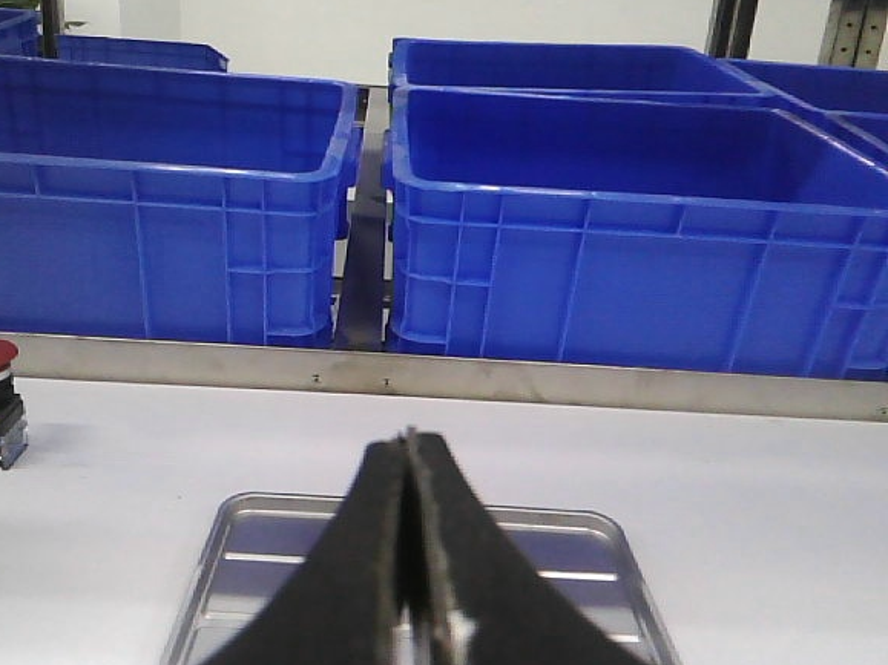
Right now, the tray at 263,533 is 34 centimeters from the gripper tips.
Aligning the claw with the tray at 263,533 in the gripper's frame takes 8 centimeters to the left and 21 centimeters down.
